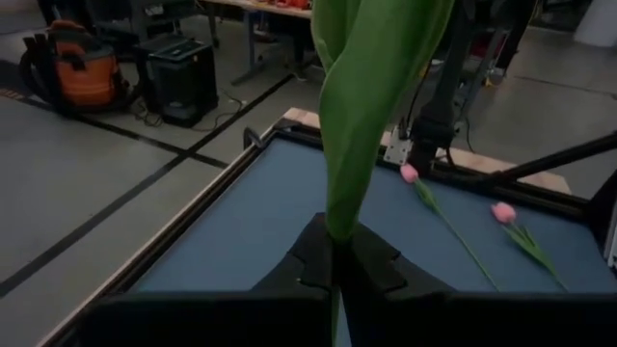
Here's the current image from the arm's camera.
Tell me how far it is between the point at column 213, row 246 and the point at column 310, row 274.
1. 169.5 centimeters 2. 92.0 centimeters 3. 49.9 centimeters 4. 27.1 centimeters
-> 3
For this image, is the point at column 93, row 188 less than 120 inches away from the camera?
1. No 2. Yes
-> 2
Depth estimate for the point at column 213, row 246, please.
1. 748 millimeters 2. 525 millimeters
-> 2
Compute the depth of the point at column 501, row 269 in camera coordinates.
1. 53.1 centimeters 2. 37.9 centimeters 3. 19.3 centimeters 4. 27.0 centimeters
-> 1
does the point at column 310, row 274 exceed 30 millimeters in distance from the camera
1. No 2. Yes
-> 2
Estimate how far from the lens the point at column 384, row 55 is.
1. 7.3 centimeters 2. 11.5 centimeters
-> 1
